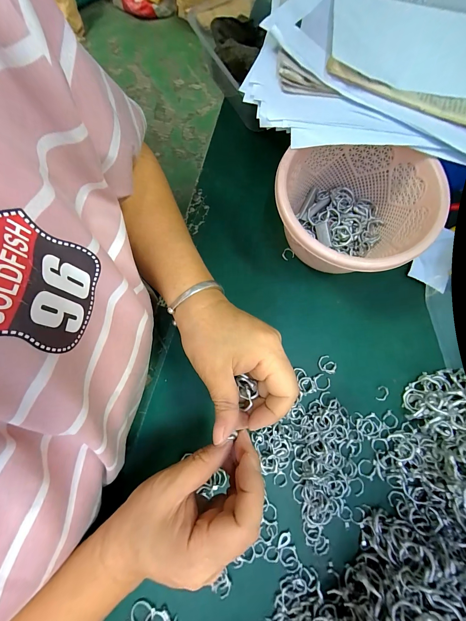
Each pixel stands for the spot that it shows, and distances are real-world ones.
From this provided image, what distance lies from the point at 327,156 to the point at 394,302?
182 mm

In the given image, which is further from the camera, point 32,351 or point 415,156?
point 415,156

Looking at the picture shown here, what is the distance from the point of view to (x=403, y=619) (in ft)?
0.650

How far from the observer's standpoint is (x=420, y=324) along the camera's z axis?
11.82 inches

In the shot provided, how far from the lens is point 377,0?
254 millimetres

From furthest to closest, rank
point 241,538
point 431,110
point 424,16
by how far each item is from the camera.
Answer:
point 424,16 → point 431,110 → point 241,538

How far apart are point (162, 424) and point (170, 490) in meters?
0.103

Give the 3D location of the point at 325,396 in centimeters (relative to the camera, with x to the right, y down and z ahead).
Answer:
(9.8, 9.2, 27.9)

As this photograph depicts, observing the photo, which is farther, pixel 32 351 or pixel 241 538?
pixel 241 538

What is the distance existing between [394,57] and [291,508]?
499 millimetres

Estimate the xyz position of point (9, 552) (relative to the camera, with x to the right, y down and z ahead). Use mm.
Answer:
(-125, 135, 146)

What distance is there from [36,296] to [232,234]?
0.772 ft

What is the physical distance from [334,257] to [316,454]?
0.191 metres

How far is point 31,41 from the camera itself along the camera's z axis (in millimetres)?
101

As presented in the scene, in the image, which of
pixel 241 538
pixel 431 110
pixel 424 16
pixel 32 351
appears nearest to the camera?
pixel 32 351

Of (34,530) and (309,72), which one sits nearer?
(34,530)

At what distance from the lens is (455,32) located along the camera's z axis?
0.272 m

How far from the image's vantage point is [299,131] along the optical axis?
0.233 meters

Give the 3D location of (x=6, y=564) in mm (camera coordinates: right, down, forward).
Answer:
(-126, 141, 145)

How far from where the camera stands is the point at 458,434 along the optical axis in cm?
24.3

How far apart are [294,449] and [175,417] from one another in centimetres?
12.6

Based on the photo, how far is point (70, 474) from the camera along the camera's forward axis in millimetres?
178

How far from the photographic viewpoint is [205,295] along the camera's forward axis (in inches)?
7.92
